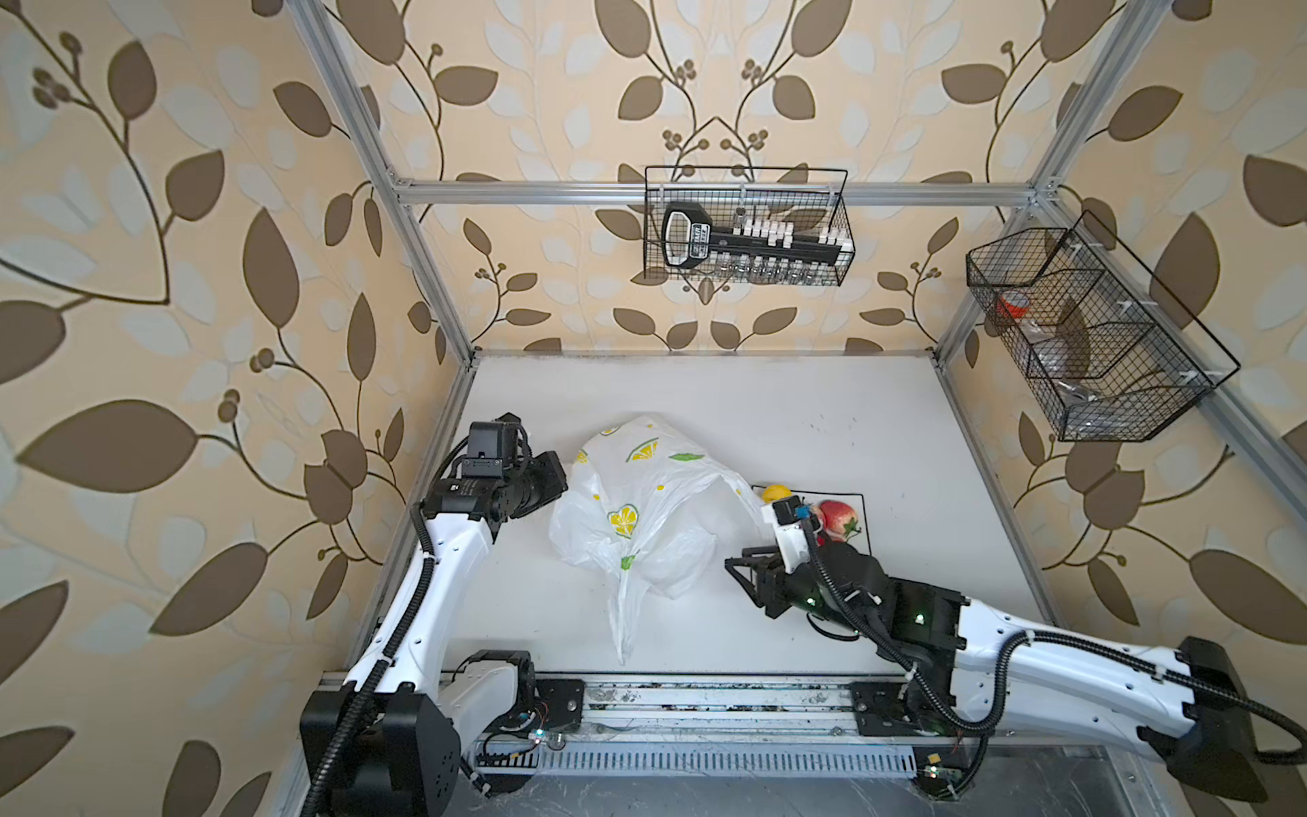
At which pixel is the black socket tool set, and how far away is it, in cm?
(689, 240), 86.4 cm
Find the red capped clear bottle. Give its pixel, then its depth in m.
(1013, 304), 0.895 m
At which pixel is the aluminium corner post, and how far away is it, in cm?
(962, 323), 117.1 cm
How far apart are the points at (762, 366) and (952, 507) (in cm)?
49.8
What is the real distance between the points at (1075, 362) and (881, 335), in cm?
44.9
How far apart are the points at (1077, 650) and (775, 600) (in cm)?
29.8
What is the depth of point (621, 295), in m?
1.143
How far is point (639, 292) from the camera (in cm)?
112.3
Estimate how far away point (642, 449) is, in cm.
90.3
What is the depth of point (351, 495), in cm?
85.7
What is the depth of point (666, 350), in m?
1.269
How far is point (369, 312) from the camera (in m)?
0.905
